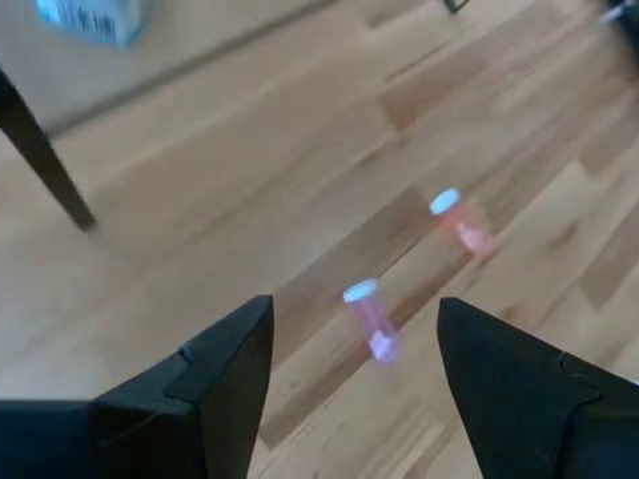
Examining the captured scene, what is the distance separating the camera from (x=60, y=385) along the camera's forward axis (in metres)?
0.273

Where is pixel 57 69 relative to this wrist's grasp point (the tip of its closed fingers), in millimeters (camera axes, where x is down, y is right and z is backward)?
(-85, -112, -56)

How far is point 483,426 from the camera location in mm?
83

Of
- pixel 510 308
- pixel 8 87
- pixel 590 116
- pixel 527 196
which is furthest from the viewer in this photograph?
pixel 590 116

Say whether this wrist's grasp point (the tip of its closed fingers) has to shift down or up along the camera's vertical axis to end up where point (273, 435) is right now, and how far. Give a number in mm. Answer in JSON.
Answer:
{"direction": "down", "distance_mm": 122}

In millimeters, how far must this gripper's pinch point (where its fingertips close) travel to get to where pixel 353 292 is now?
242

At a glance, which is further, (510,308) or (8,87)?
(510,308)

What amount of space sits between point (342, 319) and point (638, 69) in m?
0.500

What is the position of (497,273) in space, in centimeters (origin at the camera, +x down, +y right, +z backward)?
(3.2, 16.6, -39.9)

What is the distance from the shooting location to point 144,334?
0.294m

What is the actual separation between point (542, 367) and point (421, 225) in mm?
320

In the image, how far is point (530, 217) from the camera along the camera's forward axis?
0.425m

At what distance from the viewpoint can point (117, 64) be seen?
0.568 feet

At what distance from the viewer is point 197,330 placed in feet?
1.004

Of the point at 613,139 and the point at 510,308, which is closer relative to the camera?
the point at 510,308

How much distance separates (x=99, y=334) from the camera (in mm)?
286

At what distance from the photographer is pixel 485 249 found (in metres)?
0.399

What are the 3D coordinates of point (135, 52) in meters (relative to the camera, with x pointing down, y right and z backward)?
(-0.076, -0.075, -0.176)

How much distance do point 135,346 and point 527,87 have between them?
0.451m

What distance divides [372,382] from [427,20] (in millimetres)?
349

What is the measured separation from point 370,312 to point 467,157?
0.595 ft

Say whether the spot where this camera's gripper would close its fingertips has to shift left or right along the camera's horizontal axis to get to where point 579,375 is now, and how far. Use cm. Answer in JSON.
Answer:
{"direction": "right", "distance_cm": 2.9}

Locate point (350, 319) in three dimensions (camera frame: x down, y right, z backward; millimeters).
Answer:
(64, 25, -344)

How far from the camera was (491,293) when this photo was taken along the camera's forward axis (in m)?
0.394

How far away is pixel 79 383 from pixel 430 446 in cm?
26.6

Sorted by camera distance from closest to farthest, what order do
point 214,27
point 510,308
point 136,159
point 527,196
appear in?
point 136,159 → point 214,27 → point 510,308 → point 527,196

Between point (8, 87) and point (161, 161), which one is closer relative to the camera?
point (8, 87)
